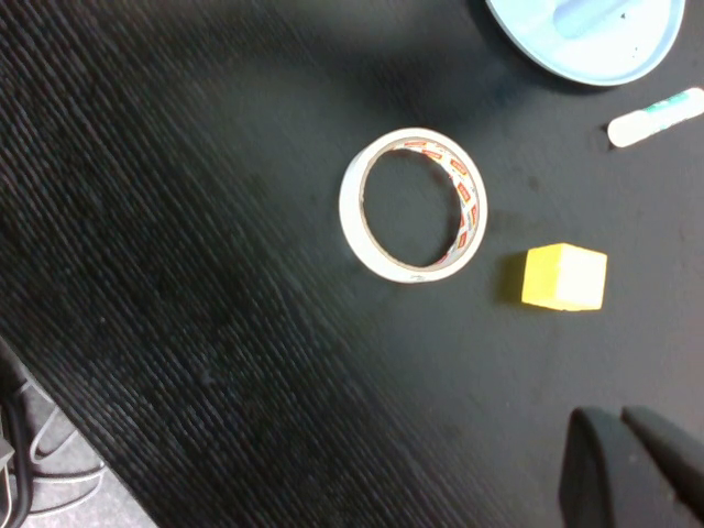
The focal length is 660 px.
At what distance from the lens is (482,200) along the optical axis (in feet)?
1.48

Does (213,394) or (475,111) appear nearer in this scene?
(213,394)

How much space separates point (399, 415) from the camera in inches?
17.22

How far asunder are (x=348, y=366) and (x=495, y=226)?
0.497 feet

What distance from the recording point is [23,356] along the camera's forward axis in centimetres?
35.3

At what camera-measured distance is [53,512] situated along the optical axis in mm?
1148

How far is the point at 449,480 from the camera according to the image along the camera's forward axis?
0.45m

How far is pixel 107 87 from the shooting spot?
1.253 ft

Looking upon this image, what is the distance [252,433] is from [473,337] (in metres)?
0.17

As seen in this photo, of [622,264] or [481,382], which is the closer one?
[481,382]

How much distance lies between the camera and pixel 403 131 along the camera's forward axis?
42.9cm

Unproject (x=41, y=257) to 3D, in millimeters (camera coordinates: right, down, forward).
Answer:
(-163, -7, 362)

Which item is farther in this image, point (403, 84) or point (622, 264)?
point (622, 264)

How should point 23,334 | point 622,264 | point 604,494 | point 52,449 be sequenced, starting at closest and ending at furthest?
point 604,494 < point 23,334 < point 622,264 < point 52,449

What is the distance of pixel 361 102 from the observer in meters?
0.44

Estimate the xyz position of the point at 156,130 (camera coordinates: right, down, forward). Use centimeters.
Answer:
(-10.9, -8.3, 39.1)

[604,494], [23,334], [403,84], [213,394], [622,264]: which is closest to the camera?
[604,494]

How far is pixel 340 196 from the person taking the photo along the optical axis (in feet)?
1.41

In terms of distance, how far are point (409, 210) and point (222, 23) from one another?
16.8 centimetres

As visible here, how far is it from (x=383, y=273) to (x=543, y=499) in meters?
0.20

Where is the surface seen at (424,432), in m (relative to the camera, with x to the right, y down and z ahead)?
(0.054, 0.108, 0.444)

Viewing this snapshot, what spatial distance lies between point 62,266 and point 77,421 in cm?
8.4

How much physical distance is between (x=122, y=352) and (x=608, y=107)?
406 millimetres
